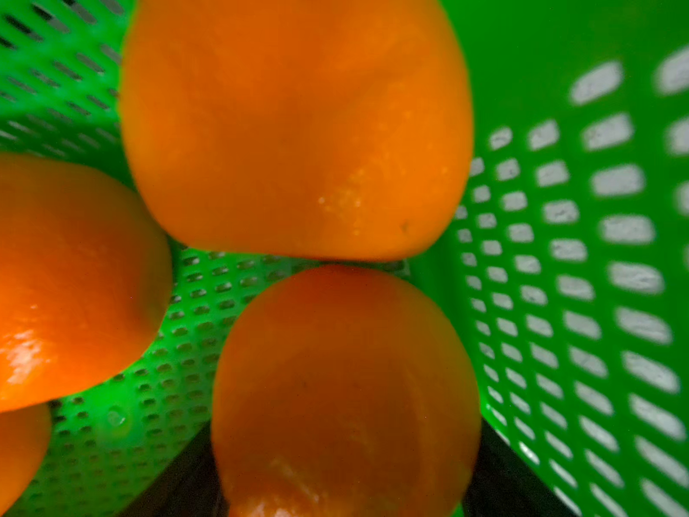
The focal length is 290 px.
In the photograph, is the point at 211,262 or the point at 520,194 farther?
the point at 211,262

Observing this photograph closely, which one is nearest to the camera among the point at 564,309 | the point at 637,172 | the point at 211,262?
the point at 637,172

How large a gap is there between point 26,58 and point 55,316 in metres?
0.069

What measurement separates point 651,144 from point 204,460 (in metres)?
0.110

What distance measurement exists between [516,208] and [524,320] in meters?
0.032

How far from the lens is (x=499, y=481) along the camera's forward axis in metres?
0.065

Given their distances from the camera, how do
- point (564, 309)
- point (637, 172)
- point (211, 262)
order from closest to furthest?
point (637, 172) → point (564, 309) → point (211, 262)

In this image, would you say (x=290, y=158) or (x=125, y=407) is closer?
(x=290, y=158)

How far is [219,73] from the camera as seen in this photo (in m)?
0.053

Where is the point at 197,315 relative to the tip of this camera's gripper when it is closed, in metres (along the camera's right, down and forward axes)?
(-0.065, -0.026, 0.030)

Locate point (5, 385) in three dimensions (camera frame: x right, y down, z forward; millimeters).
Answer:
(-94, 33, 82)

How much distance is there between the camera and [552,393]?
83mm

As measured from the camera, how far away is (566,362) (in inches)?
3.00

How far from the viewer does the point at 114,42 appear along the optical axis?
0.080m

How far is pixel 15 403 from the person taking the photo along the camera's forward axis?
0.088 meters

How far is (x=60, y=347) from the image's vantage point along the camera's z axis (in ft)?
0.280

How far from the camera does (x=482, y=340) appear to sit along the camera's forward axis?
0.354 feet

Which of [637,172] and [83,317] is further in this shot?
[83,317]

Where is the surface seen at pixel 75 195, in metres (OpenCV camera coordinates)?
(-0.080, -0.018, 0.086)

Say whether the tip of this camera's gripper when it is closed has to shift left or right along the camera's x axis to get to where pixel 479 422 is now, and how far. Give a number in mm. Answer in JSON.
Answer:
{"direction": "right", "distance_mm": 33}

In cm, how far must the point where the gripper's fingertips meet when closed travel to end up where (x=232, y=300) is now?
6.6

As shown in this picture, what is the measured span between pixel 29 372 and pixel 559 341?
0.147 meters

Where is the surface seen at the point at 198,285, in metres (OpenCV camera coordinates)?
(-0.063, 0.011, 0.125)

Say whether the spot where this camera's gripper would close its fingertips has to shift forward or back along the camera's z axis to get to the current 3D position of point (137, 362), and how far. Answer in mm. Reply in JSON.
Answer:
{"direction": "forward", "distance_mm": 35}

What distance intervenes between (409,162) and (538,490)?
69mm

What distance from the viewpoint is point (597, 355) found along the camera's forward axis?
0.221 ft

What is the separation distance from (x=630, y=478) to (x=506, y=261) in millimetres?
54
